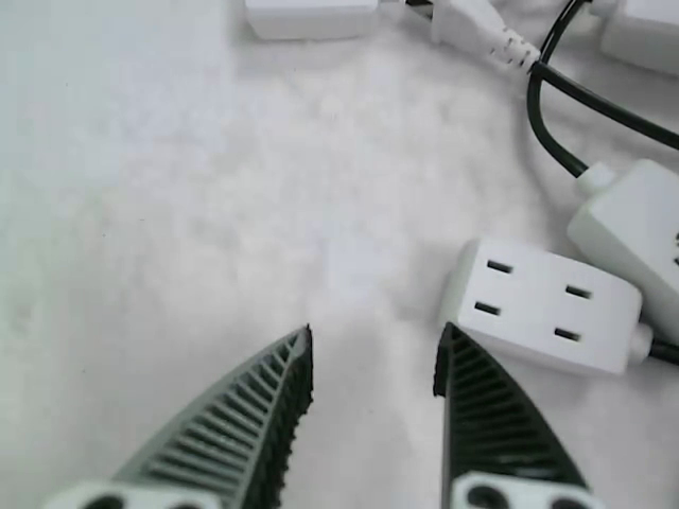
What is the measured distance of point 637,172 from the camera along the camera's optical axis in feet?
0.441

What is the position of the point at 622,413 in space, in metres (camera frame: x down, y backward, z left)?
(0.045, -0.138, -0.081)

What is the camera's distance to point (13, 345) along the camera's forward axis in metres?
0.179

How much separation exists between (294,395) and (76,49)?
0.620ft

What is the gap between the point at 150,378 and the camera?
16.6 centimetres

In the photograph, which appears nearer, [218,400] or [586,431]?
[218,400]

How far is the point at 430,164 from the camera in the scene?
0.547 feet

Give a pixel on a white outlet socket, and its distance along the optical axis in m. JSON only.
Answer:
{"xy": [542, 306], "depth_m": 0.129}

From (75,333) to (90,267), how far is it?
2.5cm

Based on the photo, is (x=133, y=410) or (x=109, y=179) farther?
(x=109, y=179)

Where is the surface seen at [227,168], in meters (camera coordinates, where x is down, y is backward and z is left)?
(-0.033, -0.181, 0.043)

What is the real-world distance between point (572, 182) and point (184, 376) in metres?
0.145

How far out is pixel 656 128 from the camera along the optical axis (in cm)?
14.9

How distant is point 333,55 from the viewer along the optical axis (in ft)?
0.604

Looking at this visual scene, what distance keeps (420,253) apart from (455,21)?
0.081 m

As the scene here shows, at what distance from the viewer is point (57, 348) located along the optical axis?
0.175 m

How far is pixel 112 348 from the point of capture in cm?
17.1

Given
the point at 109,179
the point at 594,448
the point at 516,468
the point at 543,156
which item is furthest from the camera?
the point at 109,179
